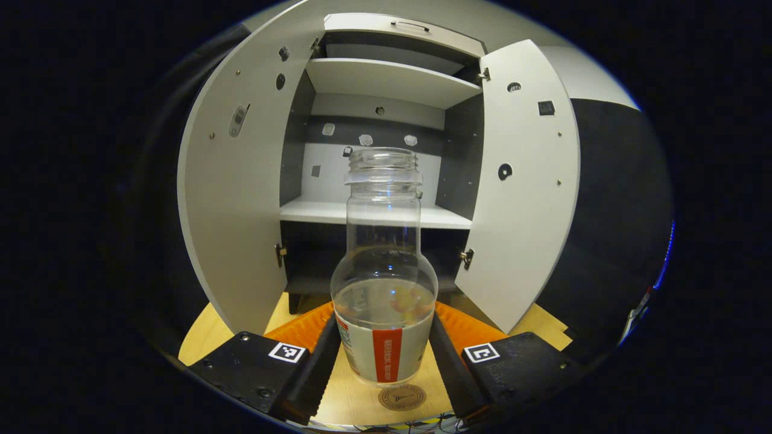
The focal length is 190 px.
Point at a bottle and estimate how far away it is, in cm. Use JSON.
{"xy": [384, 283], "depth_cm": 9.3}
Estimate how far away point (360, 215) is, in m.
0.094
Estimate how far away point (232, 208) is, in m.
0.197
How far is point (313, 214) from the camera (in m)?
0.392
